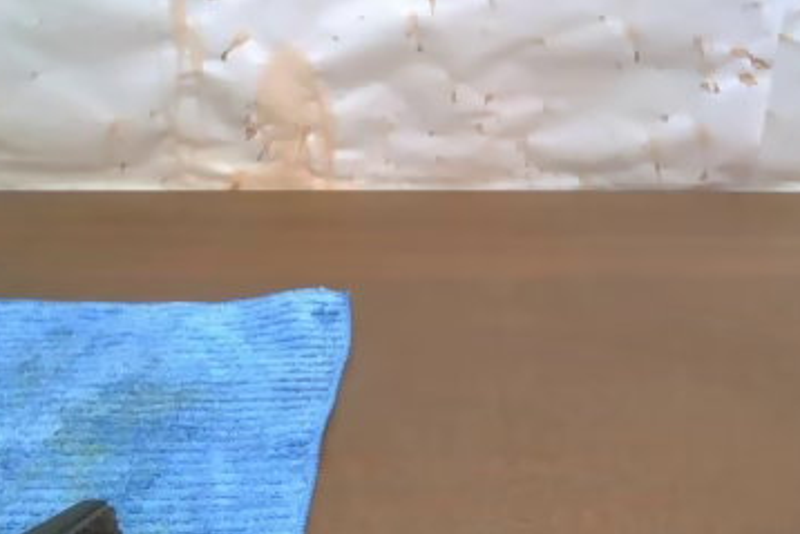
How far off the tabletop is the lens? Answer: 24.9 centimeters
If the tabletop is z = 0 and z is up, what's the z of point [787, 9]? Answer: 14.8 centimeters
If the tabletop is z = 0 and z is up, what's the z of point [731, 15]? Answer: 14.3 centimeters
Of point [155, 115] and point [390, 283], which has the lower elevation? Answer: point [390, 283]
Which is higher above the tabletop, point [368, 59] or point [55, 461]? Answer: point [368, 59]
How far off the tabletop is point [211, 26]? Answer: 13.3 centimeters
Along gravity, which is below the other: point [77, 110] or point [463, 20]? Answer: point [77, 110]
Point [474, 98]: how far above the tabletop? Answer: 7.6 centimeters
